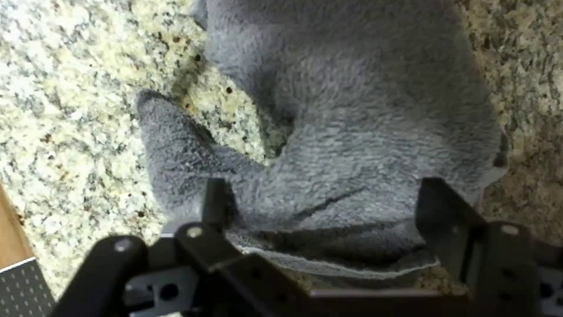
Tell me how much more distant the spot at (0, 13) is than the towel @ (368, 80).
It's 4.3 in farther away.
Tell me how much more distant the spot at (377, 61) is than the spot at (77, 306).
It's 3.1 in farther away.
Tell me how much more distant the spot at (540, 117) is than the spot at (477, 258).
It's 10.8 in farther away.
If I drew a straight line from the spot at (377, 61) to the towel @ (368, 80), how long would it be?
My estimate is 0.4 in.
